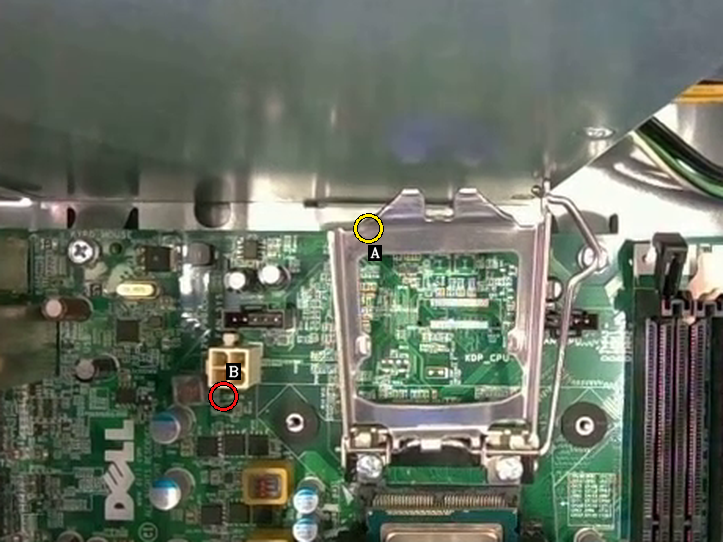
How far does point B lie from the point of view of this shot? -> 16.4 cm from the camera.
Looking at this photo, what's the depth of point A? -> I'd say 13.8 cm.
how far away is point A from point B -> 6.3 cm or so.
